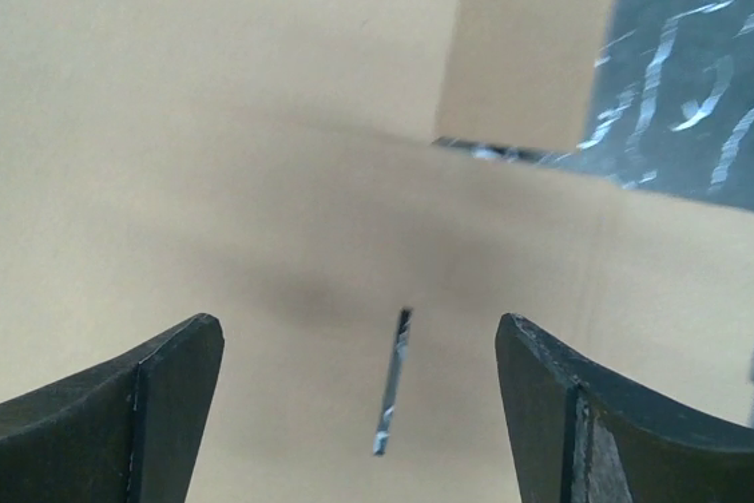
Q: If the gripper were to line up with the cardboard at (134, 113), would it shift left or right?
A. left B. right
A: A.
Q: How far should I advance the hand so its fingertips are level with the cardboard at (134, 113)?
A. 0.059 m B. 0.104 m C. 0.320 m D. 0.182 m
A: B.
